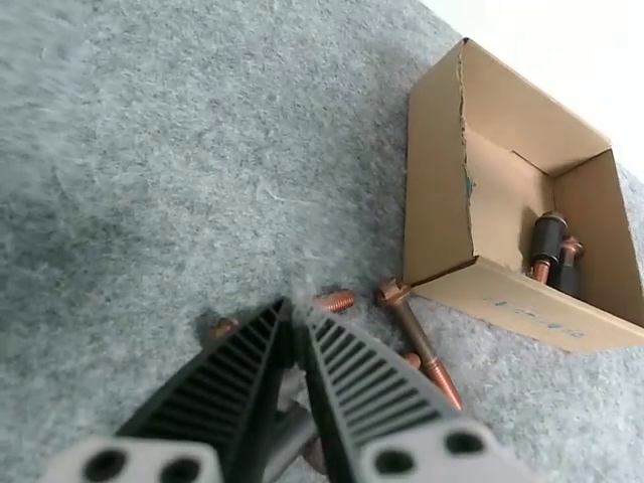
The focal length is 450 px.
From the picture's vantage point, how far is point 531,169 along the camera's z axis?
0.36 meters

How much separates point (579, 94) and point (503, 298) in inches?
11.17

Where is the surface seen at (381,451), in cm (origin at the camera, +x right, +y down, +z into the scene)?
(1.0, 3.4, 7.4)

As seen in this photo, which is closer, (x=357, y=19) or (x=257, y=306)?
(x=257, y=306)

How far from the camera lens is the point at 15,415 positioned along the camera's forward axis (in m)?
0.14

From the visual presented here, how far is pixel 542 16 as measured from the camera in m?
0.36

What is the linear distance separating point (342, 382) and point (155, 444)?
0.04 metres

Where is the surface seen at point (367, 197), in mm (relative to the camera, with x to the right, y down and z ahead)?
(26, -25, 255)

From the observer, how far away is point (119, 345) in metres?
0.16

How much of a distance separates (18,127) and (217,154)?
0.255ft

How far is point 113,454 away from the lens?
0.241ft

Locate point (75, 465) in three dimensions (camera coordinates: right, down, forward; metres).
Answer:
(-0.038, 0.034, 0.069)

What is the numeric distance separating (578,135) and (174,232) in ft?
0.95

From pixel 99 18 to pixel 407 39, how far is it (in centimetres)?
21.7

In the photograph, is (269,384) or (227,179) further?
(227,179)

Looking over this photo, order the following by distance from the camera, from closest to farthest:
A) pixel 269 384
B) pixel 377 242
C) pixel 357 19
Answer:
pixel 269 384
pixel 377 242
pixel 357 19

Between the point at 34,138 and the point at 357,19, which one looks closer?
the point at 34,138

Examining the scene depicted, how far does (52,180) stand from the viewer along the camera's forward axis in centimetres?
17.1

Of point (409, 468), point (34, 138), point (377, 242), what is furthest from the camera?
point (377, 242)

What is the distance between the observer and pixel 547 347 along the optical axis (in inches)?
11.40

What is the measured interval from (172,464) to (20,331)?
10.6 cm

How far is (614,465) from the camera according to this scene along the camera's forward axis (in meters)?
0.28

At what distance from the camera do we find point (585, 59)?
0.39 meters
